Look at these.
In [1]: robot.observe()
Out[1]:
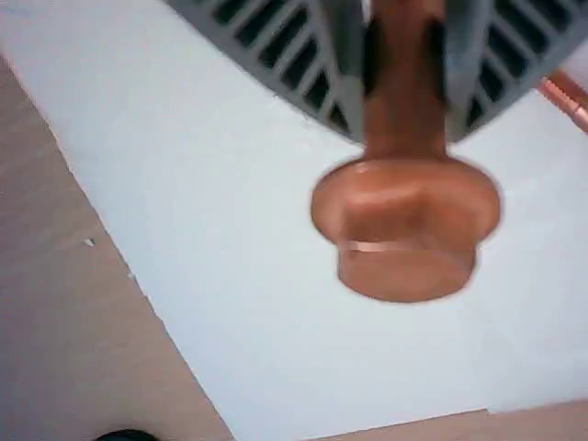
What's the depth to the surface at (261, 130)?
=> 295mm
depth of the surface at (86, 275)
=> 312mm
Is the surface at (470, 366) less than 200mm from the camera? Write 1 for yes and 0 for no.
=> 0
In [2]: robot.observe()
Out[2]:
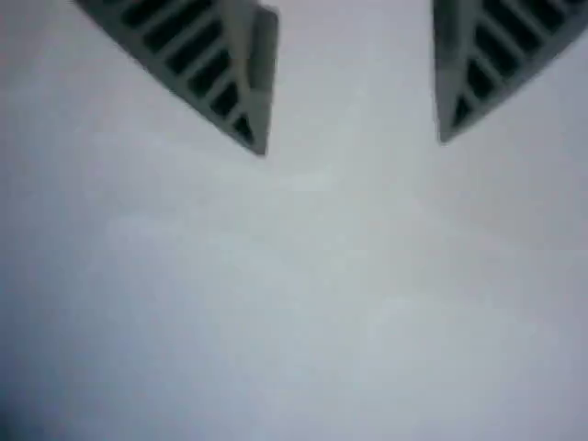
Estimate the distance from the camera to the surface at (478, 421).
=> 199mm
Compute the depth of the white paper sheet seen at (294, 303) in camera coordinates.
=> 205mm
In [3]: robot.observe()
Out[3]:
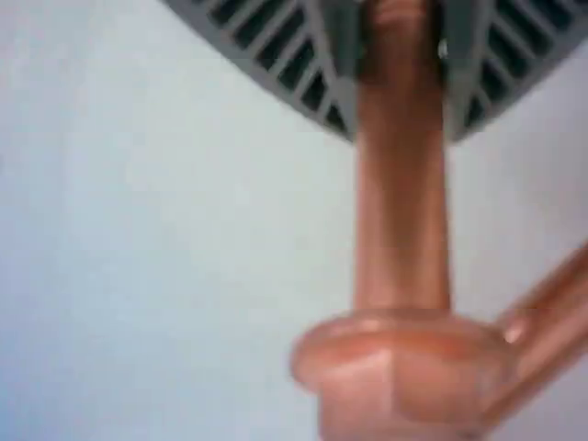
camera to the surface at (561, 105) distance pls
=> 129mm
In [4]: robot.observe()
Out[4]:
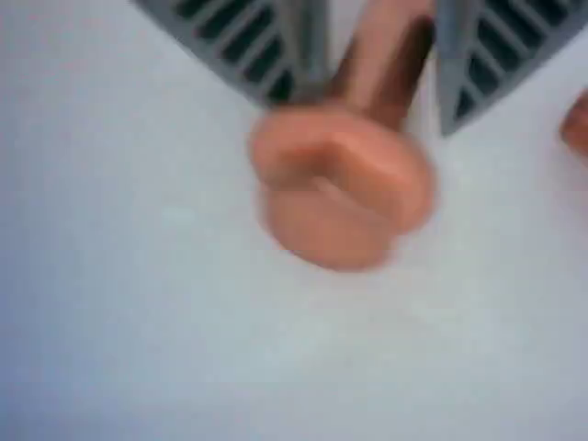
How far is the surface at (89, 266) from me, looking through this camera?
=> 122mm
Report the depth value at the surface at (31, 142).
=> 106mm
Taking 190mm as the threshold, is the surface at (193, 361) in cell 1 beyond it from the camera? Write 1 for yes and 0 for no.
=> 1
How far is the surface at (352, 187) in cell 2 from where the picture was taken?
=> 207mm
